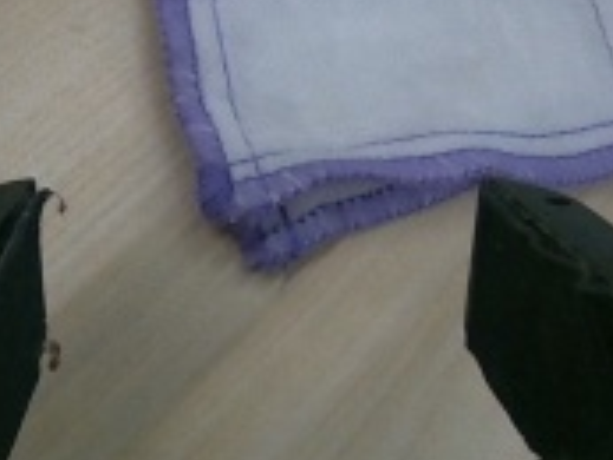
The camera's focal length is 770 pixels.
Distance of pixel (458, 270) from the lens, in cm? 15.6 centimeters
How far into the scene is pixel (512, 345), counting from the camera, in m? 0.094 meters
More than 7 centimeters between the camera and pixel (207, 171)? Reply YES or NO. YES
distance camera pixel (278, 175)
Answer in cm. 13.8 centimeters
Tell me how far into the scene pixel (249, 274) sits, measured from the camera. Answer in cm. 14.3 centimeters
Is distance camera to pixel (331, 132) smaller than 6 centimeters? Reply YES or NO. NO
